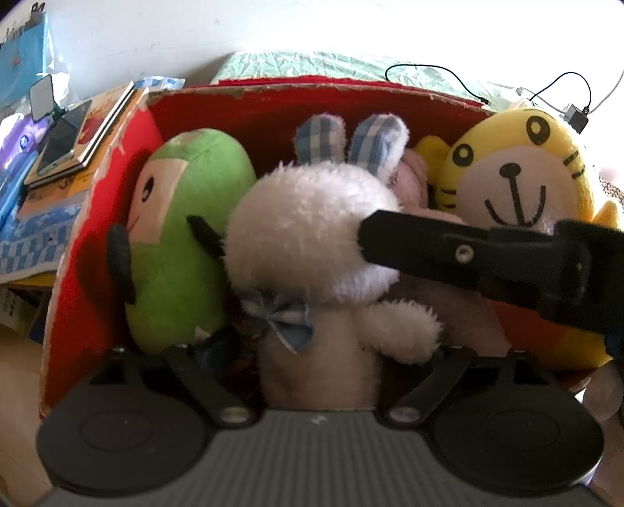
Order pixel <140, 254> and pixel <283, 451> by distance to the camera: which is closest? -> Pixel <283, 451>
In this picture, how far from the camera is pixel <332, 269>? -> 95mm
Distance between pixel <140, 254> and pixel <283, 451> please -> 102mm
